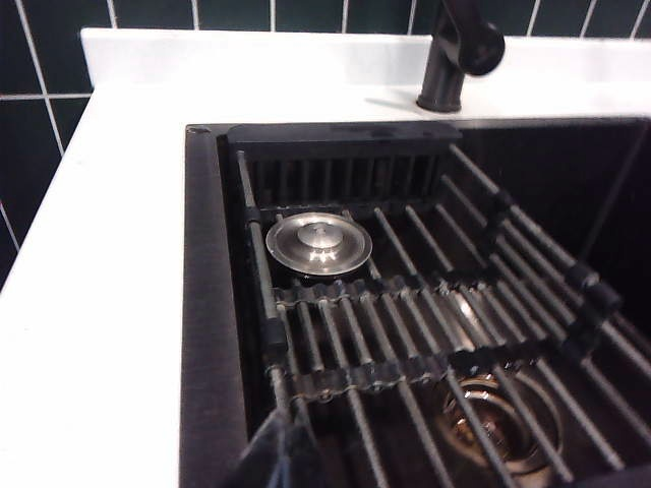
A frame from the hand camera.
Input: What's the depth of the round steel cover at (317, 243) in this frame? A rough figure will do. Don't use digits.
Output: fourteen inches
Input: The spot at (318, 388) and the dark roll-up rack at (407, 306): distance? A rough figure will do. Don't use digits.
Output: four inches
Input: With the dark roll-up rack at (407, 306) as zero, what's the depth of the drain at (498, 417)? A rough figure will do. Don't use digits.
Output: five inches
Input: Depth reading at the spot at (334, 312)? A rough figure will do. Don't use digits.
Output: thirteen inches
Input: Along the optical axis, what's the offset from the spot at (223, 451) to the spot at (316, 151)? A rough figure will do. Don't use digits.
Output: nine inches
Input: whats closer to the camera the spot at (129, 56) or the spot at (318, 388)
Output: the spot at (318, 388)
